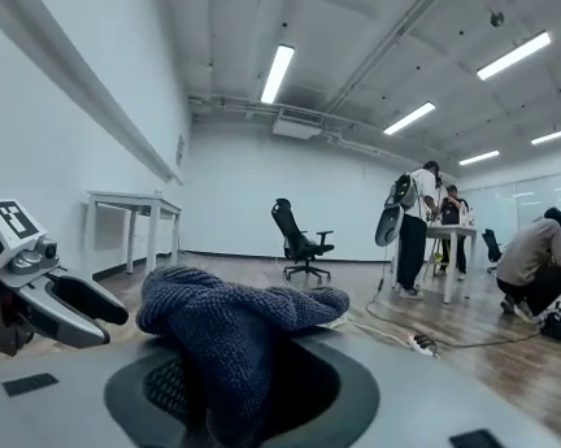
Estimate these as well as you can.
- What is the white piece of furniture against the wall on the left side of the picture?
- A table
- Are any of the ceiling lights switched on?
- Yes, they are on.
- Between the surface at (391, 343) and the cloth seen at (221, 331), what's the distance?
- I get 1261 mm.
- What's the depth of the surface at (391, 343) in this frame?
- I'd say 951 mm.
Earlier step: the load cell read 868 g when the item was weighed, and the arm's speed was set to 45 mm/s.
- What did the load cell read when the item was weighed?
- 868 g
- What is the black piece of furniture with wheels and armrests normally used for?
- It is used for sitting on, usually at a desk.
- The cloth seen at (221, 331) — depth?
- Estimated at 63 mm.
